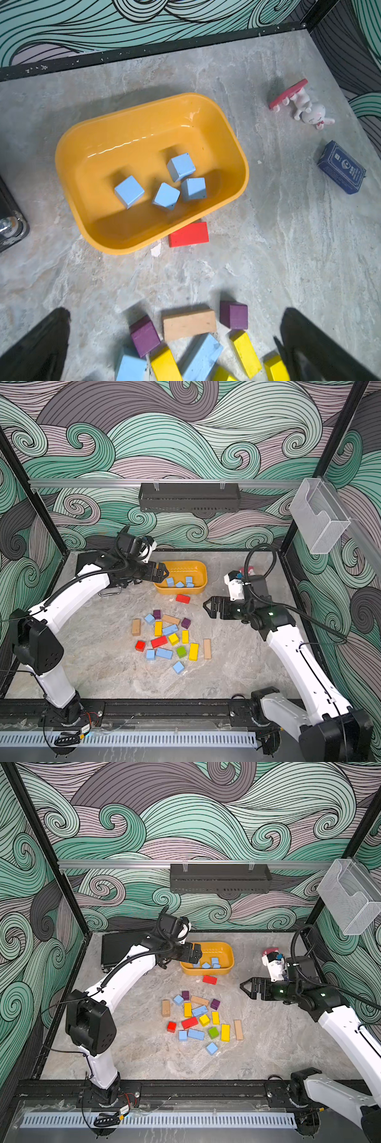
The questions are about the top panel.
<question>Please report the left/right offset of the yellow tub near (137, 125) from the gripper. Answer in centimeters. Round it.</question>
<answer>6 cm to the left</answer>
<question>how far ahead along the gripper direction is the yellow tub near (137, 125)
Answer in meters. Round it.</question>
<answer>about 0.27 m</answer>
